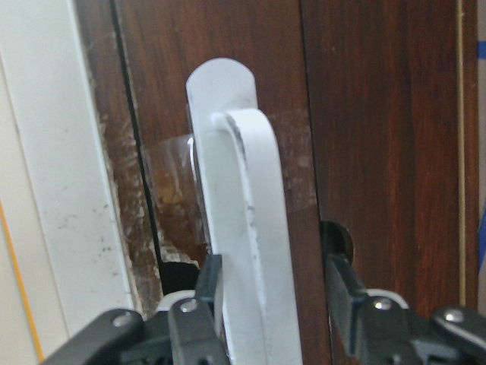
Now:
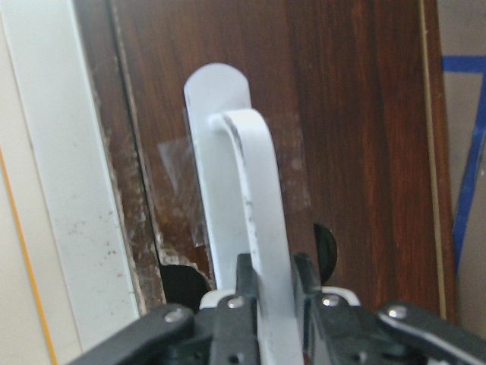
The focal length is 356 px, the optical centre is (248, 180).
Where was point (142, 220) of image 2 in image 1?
[140, 215]
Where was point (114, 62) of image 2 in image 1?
[111, 37]
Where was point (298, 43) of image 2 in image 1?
[319, 21]
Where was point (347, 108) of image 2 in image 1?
[371, 96]
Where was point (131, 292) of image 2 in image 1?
[128, 292]
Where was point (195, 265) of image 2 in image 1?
[196, 262]
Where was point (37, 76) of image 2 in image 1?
[24, 51]
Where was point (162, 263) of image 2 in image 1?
[163, 260]
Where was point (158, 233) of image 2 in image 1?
[158, 231]
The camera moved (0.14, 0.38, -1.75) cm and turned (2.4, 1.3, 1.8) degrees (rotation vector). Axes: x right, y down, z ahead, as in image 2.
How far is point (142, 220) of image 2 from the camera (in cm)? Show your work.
Match in image 1: (140, 215)
Lens distortion: small
With the camera's turn undone = (140, 215) rotated by (-2.4, -1.3, -1.8) degrees = (132, 234)
Shift in y = 234 - 220 = 14 px
Pixels from centre = 234 - 180 = 54 px
Depth = (focal length * move down - pixels from centre * move ahead) / shift = (356 * 0.38 - 54 * (-1.75)) / 14 = (135.28 - (-94.5)) / 14 = 229.78 / 14 = 16.4 cm
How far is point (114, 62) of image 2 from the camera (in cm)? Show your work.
Match in image 1: (111, 37)
Lens distortion: small
With the camera's turn undone = (111, 37) rotated by (-2.4, -1.3, -1.8) degrees = (100, 57)
Shift in x = 100 - 114 = -14 px
Pixels from centre = 100 - 248 = -148 px
Depth = (focal length * move right - pixels from centre * move ahead) / shift = (356 * 0.14 - (-148) * (-1.75)) / (-14) = (49.84 - 259) / (-14) = -209.16 / (-14) = 14.9 cm
